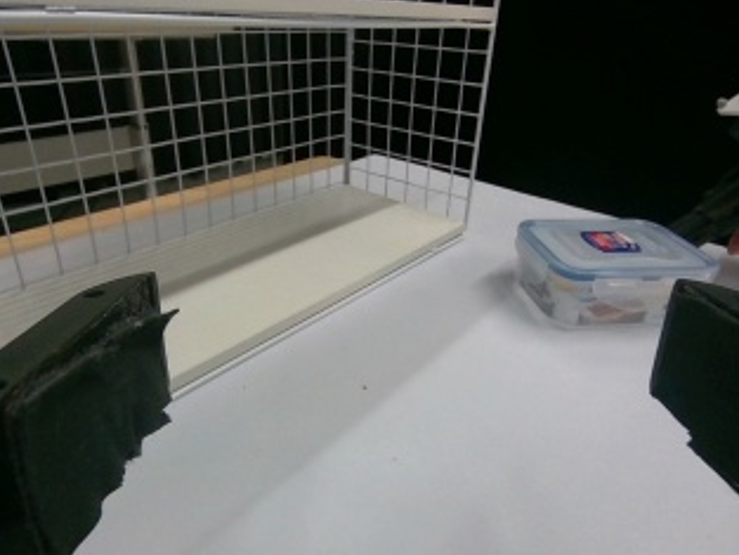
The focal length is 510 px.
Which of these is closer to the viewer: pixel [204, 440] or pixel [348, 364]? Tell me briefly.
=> Closer: pixel [204, 440]
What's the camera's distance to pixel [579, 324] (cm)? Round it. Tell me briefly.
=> 37 cm, roughly.
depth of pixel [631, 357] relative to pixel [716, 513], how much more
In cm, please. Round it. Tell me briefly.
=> 11 cm, approximately.
